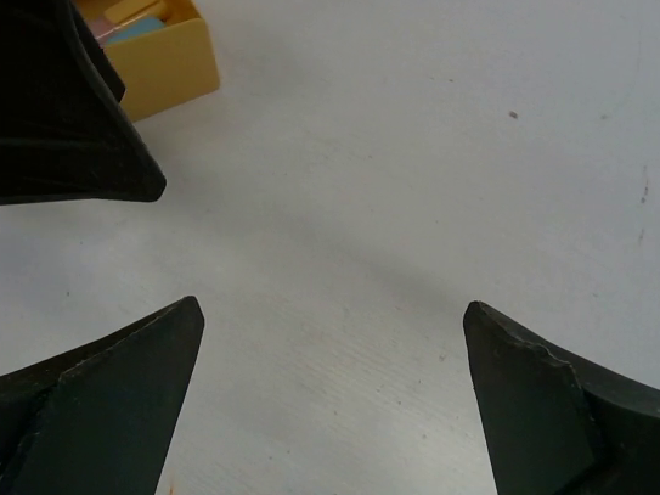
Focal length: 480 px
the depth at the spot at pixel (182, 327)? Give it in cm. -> Somewhere near 13.8 centimeters.
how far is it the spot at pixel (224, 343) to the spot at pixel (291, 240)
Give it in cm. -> 7.9 centimeters or so.
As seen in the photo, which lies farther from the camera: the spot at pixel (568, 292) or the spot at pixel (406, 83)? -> The farther one is the spot at pixel (406, 83).
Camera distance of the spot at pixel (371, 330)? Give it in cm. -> Looks like 29.4 centimeters.
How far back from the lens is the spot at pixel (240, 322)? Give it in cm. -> Roughly 29.5 centimeters from the viewpoint.
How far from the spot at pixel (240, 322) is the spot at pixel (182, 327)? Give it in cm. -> The distance is about 16.0 centimeters.
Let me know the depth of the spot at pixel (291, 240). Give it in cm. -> The camera is 31.7 centimeters from the spot at pixel (291, 240).
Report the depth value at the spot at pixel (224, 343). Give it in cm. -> It's roughly 29.0 centimeters from the lens.
